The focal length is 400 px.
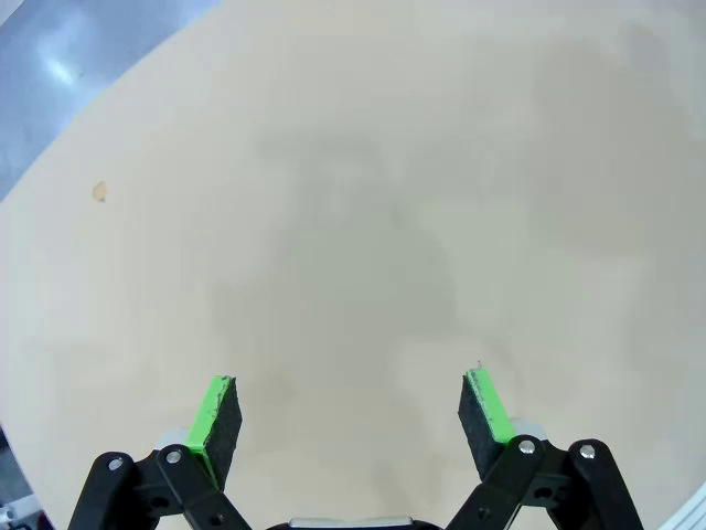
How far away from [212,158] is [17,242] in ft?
0.766

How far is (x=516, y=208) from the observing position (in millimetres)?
252

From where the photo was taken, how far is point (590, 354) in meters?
0.235

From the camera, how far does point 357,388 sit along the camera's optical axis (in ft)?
0.817

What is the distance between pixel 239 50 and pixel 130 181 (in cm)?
14.0

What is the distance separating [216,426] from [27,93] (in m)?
2.323

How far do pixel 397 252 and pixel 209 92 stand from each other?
7.78 inches

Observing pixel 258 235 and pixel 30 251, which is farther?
pixel 30 251

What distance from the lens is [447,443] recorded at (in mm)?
239

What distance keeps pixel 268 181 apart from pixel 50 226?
0.219 metres

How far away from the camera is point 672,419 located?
0.220m

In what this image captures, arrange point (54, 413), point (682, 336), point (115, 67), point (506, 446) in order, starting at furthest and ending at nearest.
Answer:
point (115, 67) → point (54, 413) → point (682, 336) → point (506, 446)

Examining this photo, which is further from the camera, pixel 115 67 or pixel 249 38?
pixel 115 67

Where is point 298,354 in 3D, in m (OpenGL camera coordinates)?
(-0.035, -0.054, -0.255)

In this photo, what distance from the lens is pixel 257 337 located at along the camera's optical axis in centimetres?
25.9

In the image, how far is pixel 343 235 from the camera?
261 millimetres

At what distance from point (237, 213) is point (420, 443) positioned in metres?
0.198

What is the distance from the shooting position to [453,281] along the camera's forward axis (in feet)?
0.823

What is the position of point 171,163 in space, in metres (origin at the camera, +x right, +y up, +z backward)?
(-0.140, 0.083, -0.282)

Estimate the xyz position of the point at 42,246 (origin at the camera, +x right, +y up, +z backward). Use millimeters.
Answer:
(-284, 23, -290)

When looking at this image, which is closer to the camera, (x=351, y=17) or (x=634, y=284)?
(x=634, y=284)

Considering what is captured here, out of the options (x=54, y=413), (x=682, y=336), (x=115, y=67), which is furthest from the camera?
(x=115, y=67)

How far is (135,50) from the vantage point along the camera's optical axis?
1.357m
